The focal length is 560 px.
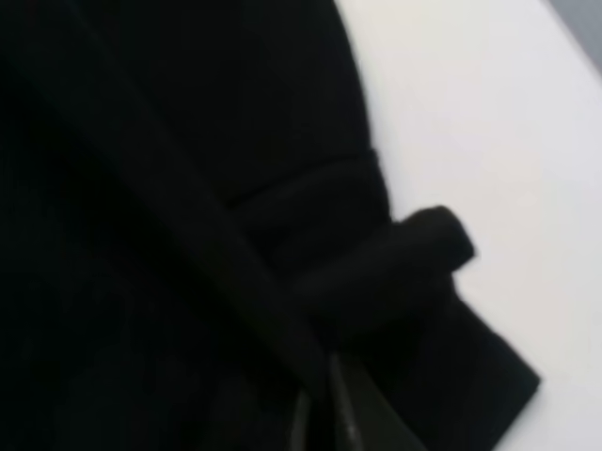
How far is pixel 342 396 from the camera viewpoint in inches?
3.79

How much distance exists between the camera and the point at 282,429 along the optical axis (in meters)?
0.086

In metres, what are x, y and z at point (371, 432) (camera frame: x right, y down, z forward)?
(0.011, 0.030, 0.085)

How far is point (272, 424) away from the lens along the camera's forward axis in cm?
8.7

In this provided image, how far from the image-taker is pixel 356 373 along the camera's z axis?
10.5 cm

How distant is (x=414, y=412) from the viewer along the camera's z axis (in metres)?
0.163

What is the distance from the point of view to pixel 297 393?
0.097m

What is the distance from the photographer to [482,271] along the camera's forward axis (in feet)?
0.617

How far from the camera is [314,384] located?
0.337 ft

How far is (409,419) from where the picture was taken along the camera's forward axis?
0.530 ft
